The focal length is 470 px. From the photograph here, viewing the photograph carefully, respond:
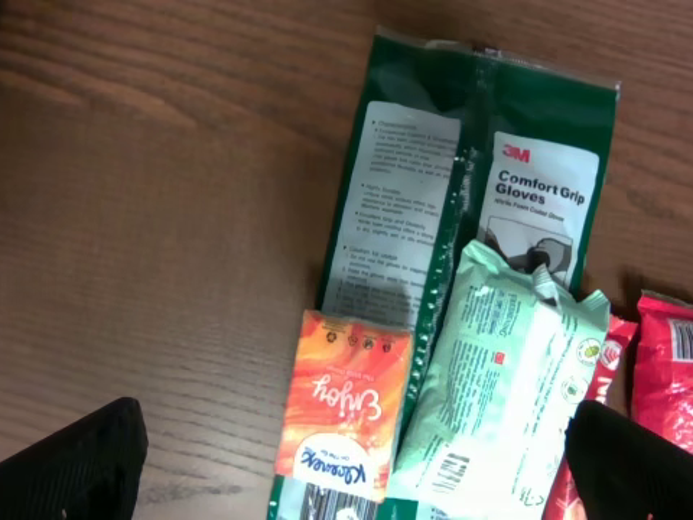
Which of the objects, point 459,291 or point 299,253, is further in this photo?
point 299,253

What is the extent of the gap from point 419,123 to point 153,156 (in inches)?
5.63

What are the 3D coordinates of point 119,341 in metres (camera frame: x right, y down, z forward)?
(-0.118, 0.043, 0.245)

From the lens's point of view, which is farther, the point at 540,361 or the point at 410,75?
the point at 410,75

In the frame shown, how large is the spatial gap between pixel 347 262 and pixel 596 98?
16.7 centimetres

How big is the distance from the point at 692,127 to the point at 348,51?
0.200 m

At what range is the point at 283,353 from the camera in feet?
0.811

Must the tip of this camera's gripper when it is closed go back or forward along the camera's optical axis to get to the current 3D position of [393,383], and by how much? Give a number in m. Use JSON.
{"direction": "forward", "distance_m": 0.106}

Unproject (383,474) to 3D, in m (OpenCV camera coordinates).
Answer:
(0.016, 0.092, 0.199)

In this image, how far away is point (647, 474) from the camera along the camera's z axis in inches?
2.76

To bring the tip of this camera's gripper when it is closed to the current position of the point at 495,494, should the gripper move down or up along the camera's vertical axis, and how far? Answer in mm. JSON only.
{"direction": "down", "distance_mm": 76}

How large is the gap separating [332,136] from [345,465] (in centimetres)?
16.5

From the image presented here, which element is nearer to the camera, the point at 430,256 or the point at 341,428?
the point at 341,428

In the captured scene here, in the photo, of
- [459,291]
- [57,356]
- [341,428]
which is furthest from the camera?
[57,356]

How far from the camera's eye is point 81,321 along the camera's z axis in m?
0.245

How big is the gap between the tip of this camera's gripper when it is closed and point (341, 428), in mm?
114

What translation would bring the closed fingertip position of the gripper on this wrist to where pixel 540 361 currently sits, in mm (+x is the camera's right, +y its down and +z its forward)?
(89, 13, 119)

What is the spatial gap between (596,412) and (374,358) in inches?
4.87

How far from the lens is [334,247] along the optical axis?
0.804 feet

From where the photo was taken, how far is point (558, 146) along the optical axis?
249mm

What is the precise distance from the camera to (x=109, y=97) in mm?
253

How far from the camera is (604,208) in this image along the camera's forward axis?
0.844 ft

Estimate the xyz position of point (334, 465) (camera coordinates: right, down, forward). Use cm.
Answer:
(-0.5, 8.9, 20.3)

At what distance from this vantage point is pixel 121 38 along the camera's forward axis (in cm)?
25.5

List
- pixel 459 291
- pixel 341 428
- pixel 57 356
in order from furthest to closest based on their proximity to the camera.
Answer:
pixel 57 356
pixel 459 291
pixel 341 428

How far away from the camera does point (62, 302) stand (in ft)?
0.805

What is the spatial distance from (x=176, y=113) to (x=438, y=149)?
141 millimetres
